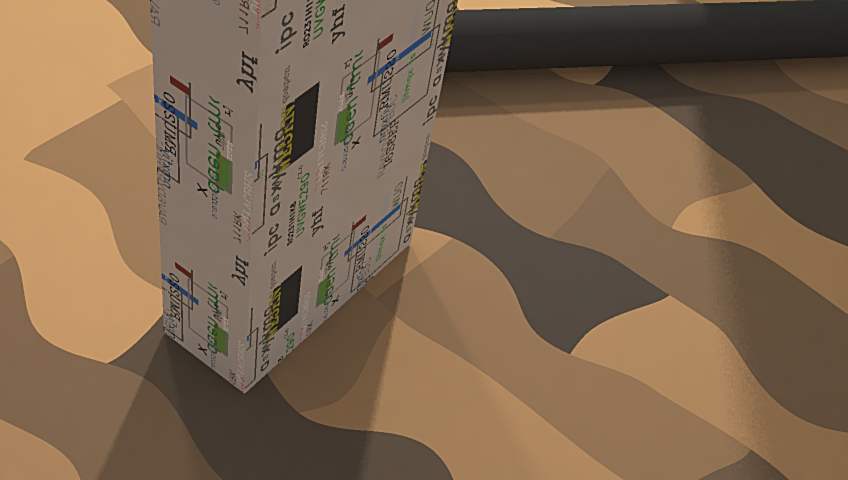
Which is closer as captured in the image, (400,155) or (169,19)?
(169,19)

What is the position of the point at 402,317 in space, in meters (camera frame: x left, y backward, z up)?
(0.007, -0.419, -0.027)

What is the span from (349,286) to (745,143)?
0.618 feet

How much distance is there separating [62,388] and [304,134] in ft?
0.41

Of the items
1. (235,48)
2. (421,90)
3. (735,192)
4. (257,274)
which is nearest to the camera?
(235,48)

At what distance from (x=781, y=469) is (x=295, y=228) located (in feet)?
0.59

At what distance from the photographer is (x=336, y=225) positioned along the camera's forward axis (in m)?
0.38

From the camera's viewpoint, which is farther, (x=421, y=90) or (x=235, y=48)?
(x=421, y=90)

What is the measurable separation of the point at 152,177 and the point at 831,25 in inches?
11.56

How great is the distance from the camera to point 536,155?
48.1 cm

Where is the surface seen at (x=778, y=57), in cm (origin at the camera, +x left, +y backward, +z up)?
(-15.4, -53.1, 7.9)

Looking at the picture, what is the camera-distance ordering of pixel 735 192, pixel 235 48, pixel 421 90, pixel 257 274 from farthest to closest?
pixel 735 192
pixel 421 90
pixel 257 274
pixel 235 48

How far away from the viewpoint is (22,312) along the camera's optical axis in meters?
0.40

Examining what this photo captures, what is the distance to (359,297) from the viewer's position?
423 millimetres

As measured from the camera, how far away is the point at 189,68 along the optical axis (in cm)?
30.5

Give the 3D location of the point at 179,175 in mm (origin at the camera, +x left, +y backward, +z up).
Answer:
(68, -338, 18)

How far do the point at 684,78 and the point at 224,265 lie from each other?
0.25 meters

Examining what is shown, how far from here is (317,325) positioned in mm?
410

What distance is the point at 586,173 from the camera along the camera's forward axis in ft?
1.57

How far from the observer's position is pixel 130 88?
1.557ft

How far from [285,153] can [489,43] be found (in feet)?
0.62

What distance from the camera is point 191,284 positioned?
0.37 meters
